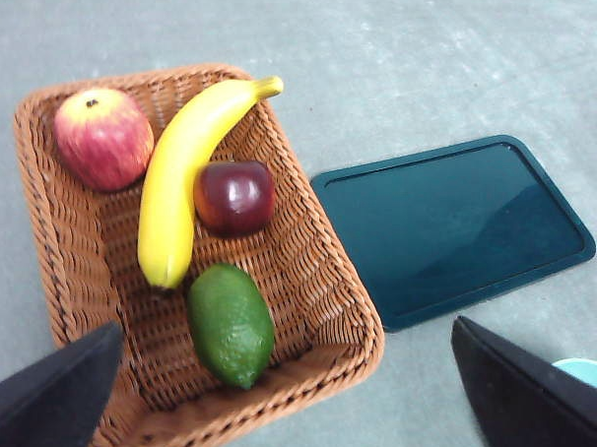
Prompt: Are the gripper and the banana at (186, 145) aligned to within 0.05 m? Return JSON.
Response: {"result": false}

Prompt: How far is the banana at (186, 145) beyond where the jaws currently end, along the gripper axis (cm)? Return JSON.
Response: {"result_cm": 24.4}

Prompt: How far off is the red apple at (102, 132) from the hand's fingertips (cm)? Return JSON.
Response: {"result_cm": 25.7}

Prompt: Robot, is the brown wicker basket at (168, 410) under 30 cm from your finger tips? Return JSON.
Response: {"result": true}

